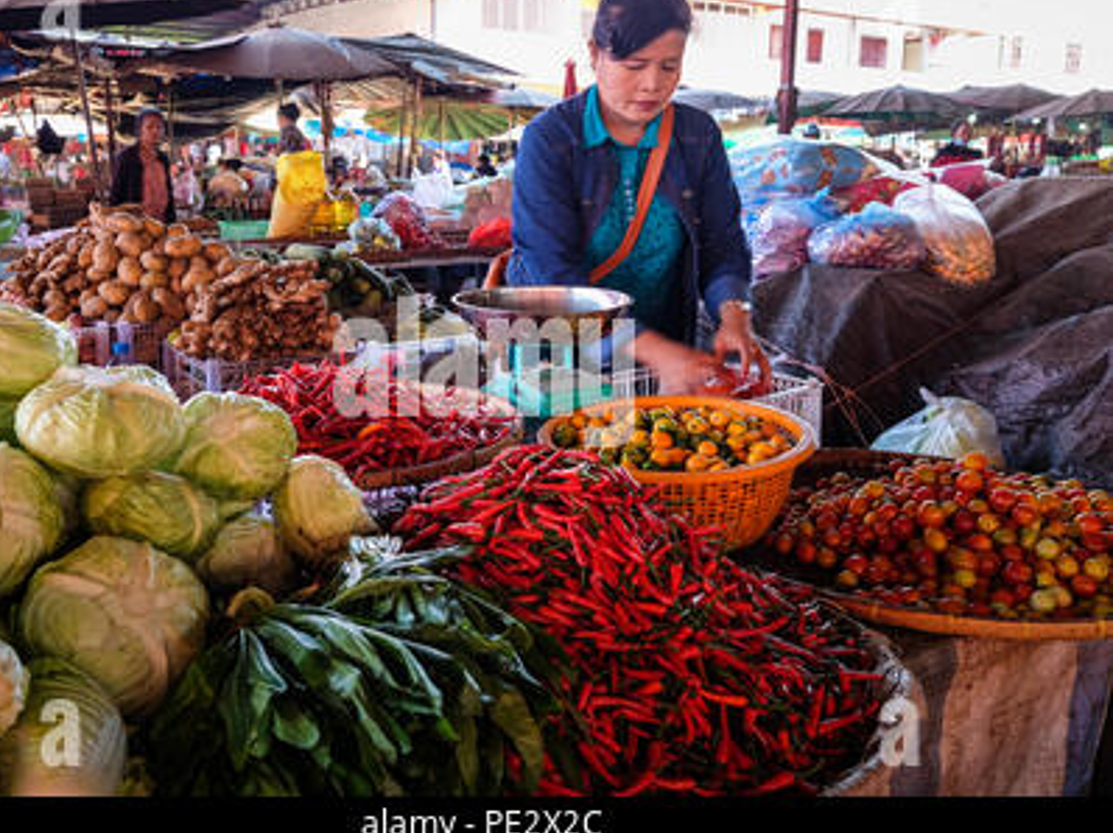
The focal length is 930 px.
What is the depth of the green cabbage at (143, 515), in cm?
134.8
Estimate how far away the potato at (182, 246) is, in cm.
379.7
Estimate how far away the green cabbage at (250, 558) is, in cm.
147.9
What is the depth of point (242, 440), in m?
1.529
